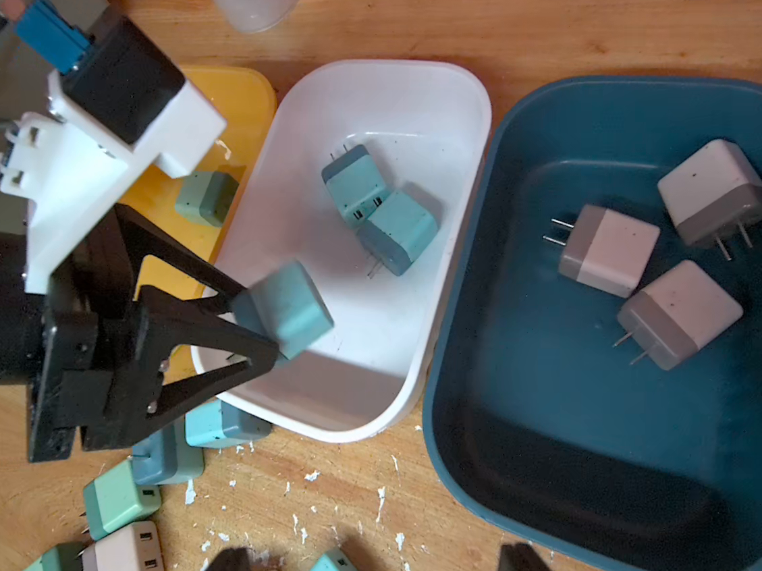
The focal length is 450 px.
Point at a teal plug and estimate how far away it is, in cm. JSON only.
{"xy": [397, 233], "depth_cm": 32.5}
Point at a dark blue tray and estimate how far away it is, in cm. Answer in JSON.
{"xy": [645, 469], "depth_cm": 25.9}
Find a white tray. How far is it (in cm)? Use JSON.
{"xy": [411, 109], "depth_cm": 36.0}
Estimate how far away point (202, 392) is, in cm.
21.0
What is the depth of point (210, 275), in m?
0.239
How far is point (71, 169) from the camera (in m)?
0.162
